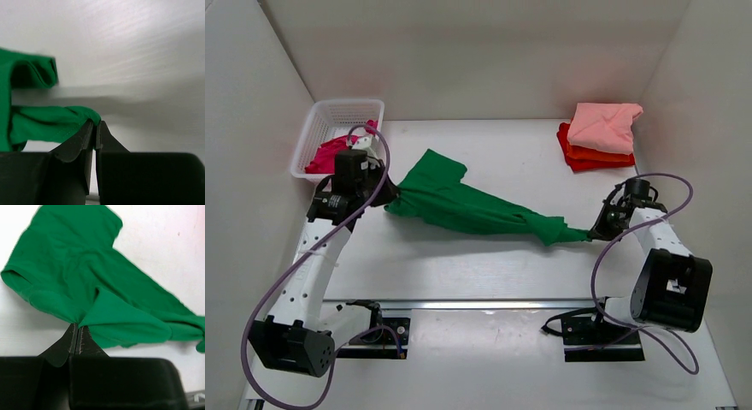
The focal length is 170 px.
Comparing how far the green cloth @ (93, 281) and pixel (141, 241) are from the camera, the farther is pixel (141, 241).
Comparing how far pixel (175, 252) and pixel (71, 261) are from the camera, the farther is pixel (175, 252).
Comparing how far pixel (46, 334) and pixel (120, 251) are from the camera, the farther is pixel (120, 251).
Comparing how far pixel (37, 288) and pixel (58, 330) are from the camera, the farther is pixel (58, 330).
The distance separating the green cloth @ (93, 281) and pixel (141, 241) is roughly nineteen centimetres.
